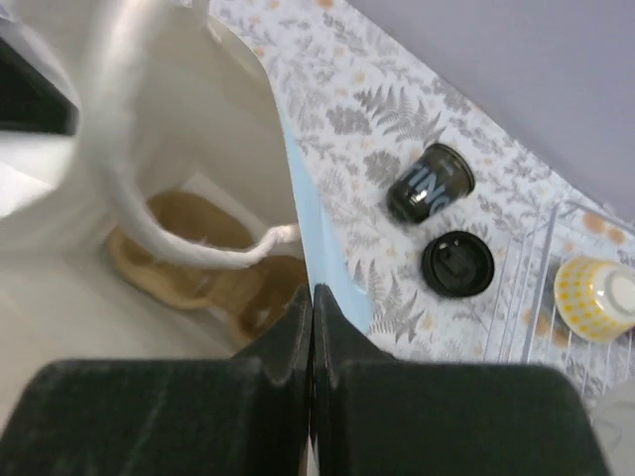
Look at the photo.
Determine whether the black lid seen at (x=457, y=262) is wider than 50 mm. Yes or no?
Answer: Yes.
Where along the depth axis is the black lid seen at (x=457, y=262), counting from the camera?
Answer: The depth is 522 mm.
